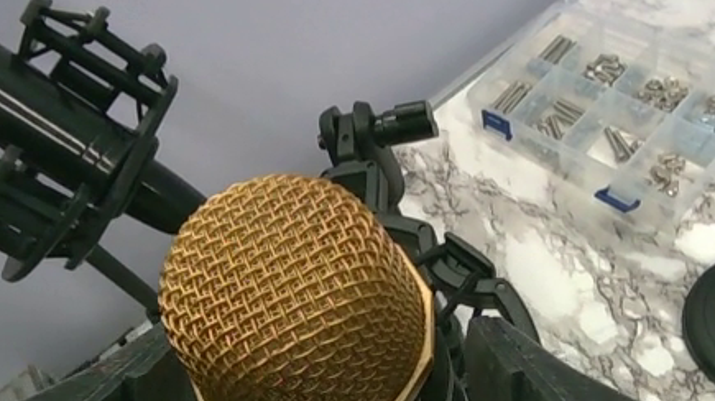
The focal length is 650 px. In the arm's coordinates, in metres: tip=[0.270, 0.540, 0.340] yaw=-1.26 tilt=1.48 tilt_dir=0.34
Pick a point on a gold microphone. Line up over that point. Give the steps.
Gold microphone: pixel (298, 321)
Spot straight below the gripper: (333, 332)
Gap right in the picture ≈ 0.007 m (measured parallel to the ground, though from here the point appears left of the landing spot)
Gap up in the picture ≈ -0.019 m
Picture right, in the arm's axes = (cos(yaw), sin(yaw)) = (cos(-1.26), sin(-1.26)) = (0.306, -0.952)
Picture up, in the arm's axes = (-sin(yaw), cos(yaw)) = (0.952, 0.306)
Move = gap right × picture right + gap up × picture up = 0.007 × (0.306, -0.952) + (-0.019) × (0.952, 0.306) = (-0.016, -0.012) m
Target = tip + move = (0.270, 0.540) + (-0.016, -0.012) = (0.254, 0.528) m
Length of the move = √((-0.016)² + (-0.012)²) = 0.02000 m
Lined up to begin with (within 0.02 m)? 0.02000 ≥ 0.02, so no
